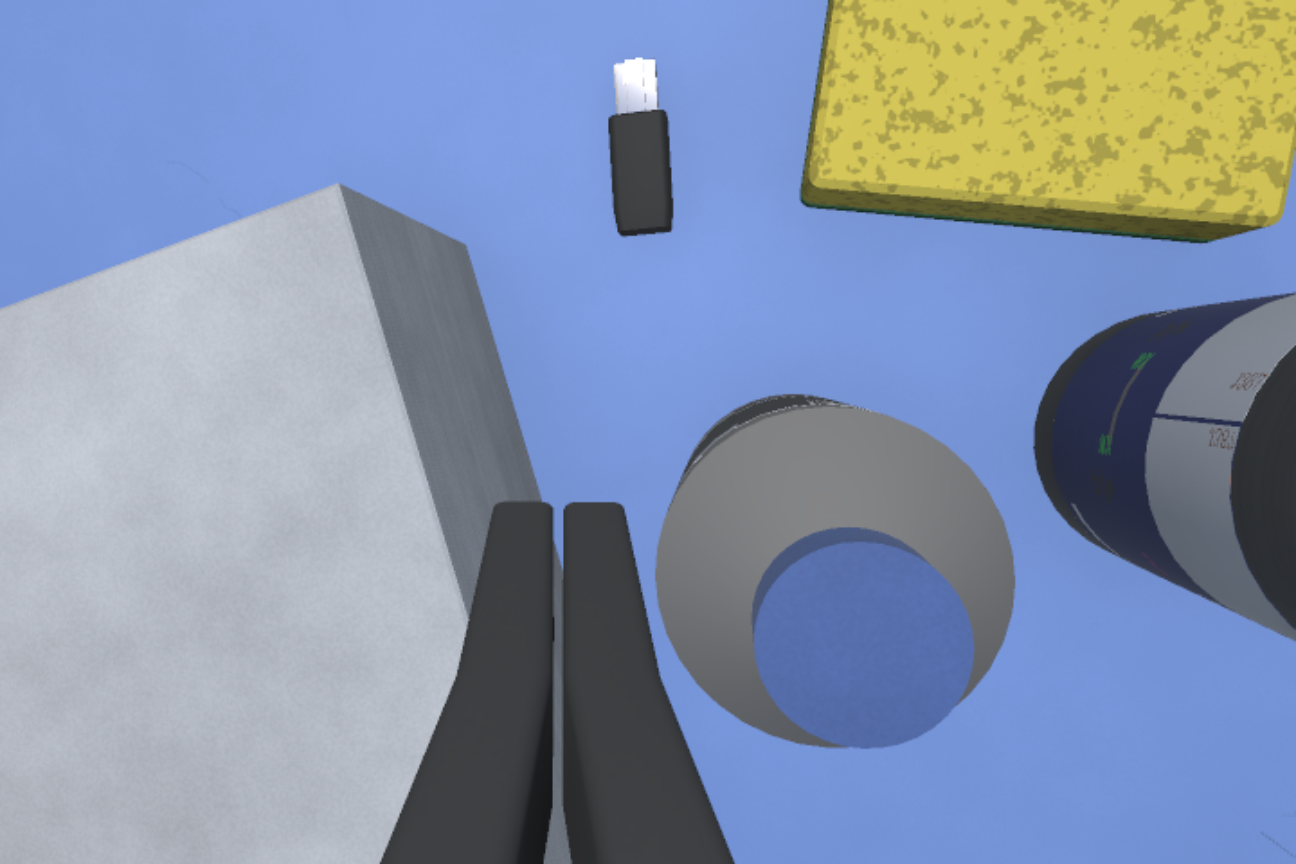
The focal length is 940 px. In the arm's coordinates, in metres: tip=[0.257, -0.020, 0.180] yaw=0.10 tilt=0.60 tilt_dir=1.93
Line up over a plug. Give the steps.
Plug: pixel (639, 152)
Where the gripper would land if lowered straight down: (662, 449)
Gap right in the picture ≈ -0.007 m
Gap up in the picture ≈ 0.085 m
Picture right, in the arm's axes = (cos(yaw), sin(yaw)) = (cos(0.10), sin(0.10)) = (0.995, 0.100)
Picture up, in the arm's axes = (-sin(yaw), cos(yaw)) = (-0.100, 0.995)
Move = gap right · picture right + gap up · picture up = -0.007 · (0.995, 0.100) + 0.085 · (-0.100, 0.995) = (-0.015, 0.084) m
Target = tip + move = (0.257, -0.020) + (-0.015, 0.084) = (0.242, 0.064) m
Length of the move = √((-0.015)² + 0.084²) = 0.085 m
Lined up already (within 0.02 m)? 0.085 ≥ 0.02, so no
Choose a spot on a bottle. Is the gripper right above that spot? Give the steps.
Bottle: pixel (839, 587)
Where the gripper would land if lowered straight down: (662, 449)
Gap right in the picture ≈ 0.034 m
Gap up in the picture ≈ -0.007 m
Picture right, in the arm's axes = (cos(yaw), sin(yaw)) = (cos(0.10), sin(0.10)) = (0.995, 0.100)
Picture up, in the arm's axes = (-sin(yaw), cos(yaw)) = (-0.100, 0.995)
Move = gap right · picture right + gap up · picture up = 0.034 · (0.995, 0.100) + (-0.007) · (-0.100, 0.995) = (0.035, -0.004) m
Target = tip + move = (0.257, -0.020) + (0.035, -0.004) = (0.292, -0.024) m
Length of the move = √(0.035² + (-0.004)²) = 0.035 m
Lined up (within 0.02 m)? 0.035 ≥ 0.02, so no
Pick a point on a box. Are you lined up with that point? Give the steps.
Box: pixel (155, 551)
Where the gripper would land if lowered straight down: (662, 449)
Gap right in the picture ≈ -0.104 m
Gap up in the picture ≈ -0.017 m
Picture right, in the arm's axes = (cos(yaw), sin(yaw)) = (cos(0.10), sin(0.10)) = (0.995, 0.100)
Picture up, in the arm's axes = (-sin(yaw), cos(yaw)) = (-0.100, 0.995)
Move = gap right · picture right + gap up · picture up = -0.104 · (0.995, 0.100) + (-0.017) · (-0.100, 0.995) = (-0.102, -0.027) m
Target = tip + move = (0.257, -0.020) + (-0.102, -0.027) = (0.155, -0.047) m
Length of the move = √((-0.102)² + (-0.027)²) = 0.106 m
Lined up (within 0.02 m)? 0.106 ≥ 0.02, so no
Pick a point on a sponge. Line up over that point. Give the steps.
Sponge: pixel (1057, 114)
Where the gripper would land if lowered straight down: (662, 449)
Gap right in the picture ≈ 0.095 m
Gap up in the picture ≈ 0.085 m
Picture right, in the arm's axes = (cos(yaw), sin(yaw)) = (cos(0.10), sin(0.10)) = (0.995, 0.100)
Picture up, in the arm's axes = (-sin(yaw), cos(yaw)) = (-0.100, 0.995)
Move = gap right · picture right + gap up · picture up = 0.095 · (0.995, 0.100) + 0.085 · (-0.100, 0.995) = (0.086, 0.094) m
Target = tip + move = (0.257, -0.020) + (0.086, 0.094) = (0.343, 0.074) m
Length of the move = √(0.086² + 0.094²) = 0.127 m
Lined up already (within 0.02 m)? 0.127 ≥ 0.02, so no
